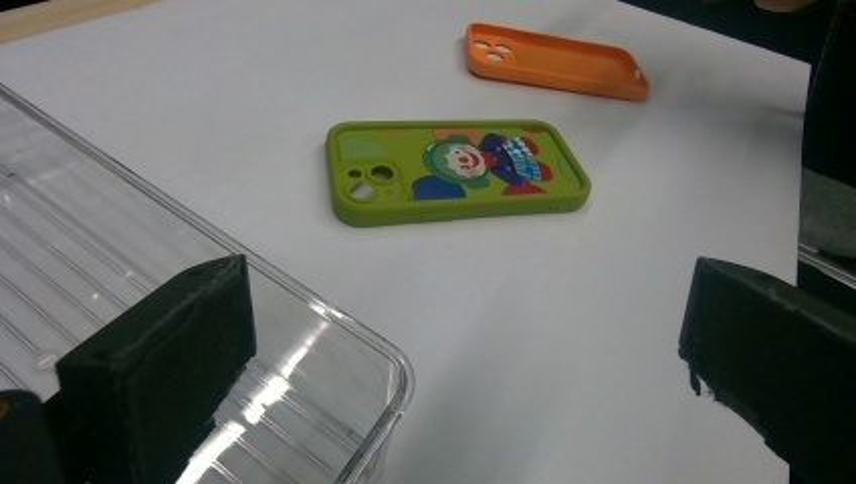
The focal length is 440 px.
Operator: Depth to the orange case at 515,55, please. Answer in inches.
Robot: 14.8 inches
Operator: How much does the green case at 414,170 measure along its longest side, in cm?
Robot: 15.0 centimeters
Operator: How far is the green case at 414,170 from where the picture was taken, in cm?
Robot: 24.7 centimeters
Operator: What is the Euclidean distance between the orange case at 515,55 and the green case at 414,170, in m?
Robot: 0.195 meters
